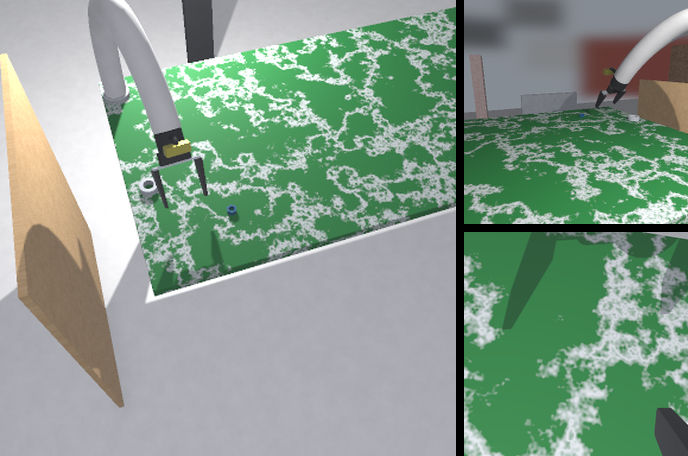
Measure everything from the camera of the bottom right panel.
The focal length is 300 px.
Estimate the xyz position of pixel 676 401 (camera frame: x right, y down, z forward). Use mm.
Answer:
(75, 43, 224)

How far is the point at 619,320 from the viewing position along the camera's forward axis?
0.248 meters

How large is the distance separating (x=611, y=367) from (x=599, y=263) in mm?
99

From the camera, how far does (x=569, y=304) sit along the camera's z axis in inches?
9.80

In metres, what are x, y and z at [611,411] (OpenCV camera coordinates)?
(0.026, 0.049, 0.215)

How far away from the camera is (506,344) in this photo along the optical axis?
22.9 cm

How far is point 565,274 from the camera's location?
0.261 m

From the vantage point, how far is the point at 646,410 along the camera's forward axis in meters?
0.218

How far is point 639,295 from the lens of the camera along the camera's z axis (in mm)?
260

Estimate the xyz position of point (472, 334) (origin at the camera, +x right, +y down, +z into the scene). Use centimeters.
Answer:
(-8.1, -0.7, 22.9)

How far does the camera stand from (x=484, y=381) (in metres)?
0.215

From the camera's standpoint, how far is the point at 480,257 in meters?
0.260

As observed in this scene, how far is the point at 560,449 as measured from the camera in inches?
7.92
